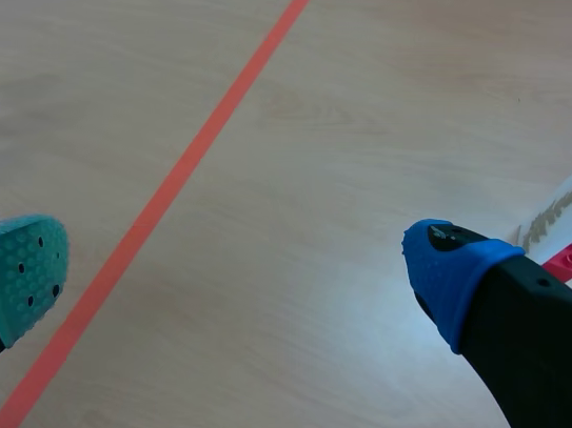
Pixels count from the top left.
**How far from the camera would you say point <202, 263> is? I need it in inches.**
13.6 inches.

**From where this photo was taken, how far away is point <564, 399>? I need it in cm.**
6.6 centimetres.

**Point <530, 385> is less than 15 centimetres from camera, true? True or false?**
True.

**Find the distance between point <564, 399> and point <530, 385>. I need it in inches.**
0.3 inches.

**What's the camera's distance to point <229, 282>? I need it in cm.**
33.5 centimetres.

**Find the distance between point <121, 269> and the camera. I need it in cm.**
34.3 centimetres.

